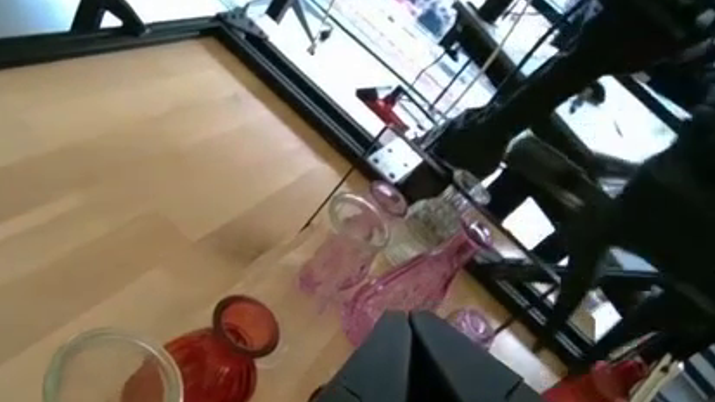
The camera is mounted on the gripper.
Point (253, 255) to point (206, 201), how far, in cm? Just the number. 7.3
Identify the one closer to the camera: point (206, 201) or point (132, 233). point (132, 233)
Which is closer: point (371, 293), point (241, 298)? point (241, 298)
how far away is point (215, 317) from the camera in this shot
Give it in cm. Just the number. 28.4
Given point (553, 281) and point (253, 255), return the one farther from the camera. point (553, 281)
